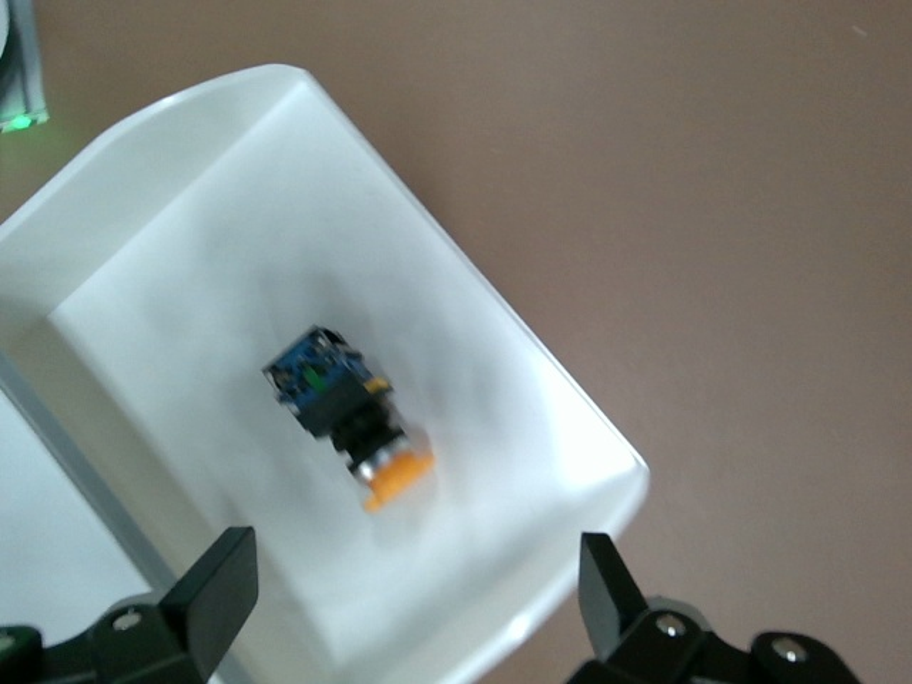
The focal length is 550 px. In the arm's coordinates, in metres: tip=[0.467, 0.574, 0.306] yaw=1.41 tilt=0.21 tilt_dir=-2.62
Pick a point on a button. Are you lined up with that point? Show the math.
Button: at (346, 413)
Spot straight below the gripper: (465, 475)
Offset right in the picture ~ -0.049 m
Offset up in the picture ~ 0.034 m
Picture right, in the arm's axes = (cos(yaw), sin(yaw)) = (cos(1.41), sin(1.41)) = (0.160, 0.987)
Picture up, in the arm's axes = (-sin(yaw), cos(yaw)) = (-0.987, 0.160)
Move = offset right * picture right + offset up * picture up = -0.049 * (0.160, 0.987) + 0.034 * (-0.987, 0.160) = (-0.041, -0.043) m
Goal = tip + move = (0.467, 0.574) + (-0.041, -0.043) = (0.426, 0.531) m
Length of the move = sqrt((-0.041)**2 + (-0.043)**2) = 0.059 m
Lined up (within 0.02 m)? 0.059 >= 0.02, so no
